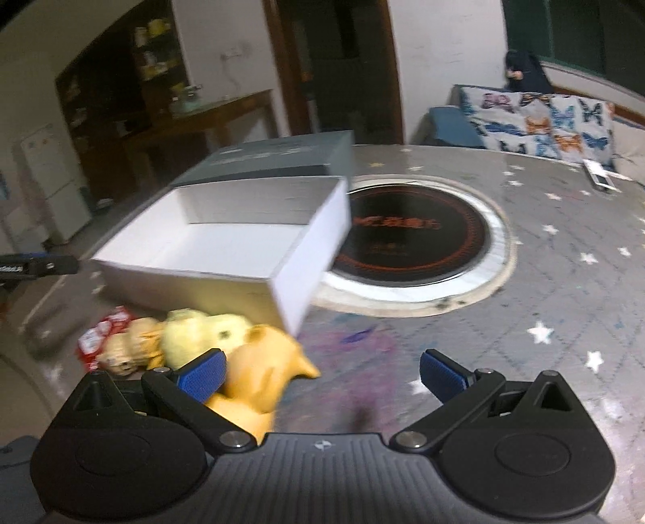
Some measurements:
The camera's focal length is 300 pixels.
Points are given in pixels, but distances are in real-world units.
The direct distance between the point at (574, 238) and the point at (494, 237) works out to 118 millimetres.
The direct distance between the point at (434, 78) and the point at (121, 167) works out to 3375 millimetres.
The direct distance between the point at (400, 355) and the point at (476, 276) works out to 117 millimetres.
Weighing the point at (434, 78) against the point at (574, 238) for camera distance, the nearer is the point at (574, 238).
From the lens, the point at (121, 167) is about 2817 millimetres away.
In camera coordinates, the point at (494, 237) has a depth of 299 millimetres.
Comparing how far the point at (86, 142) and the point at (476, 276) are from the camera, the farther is the point at (86, 142).
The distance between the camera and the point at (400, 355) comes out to 208 millimetres.
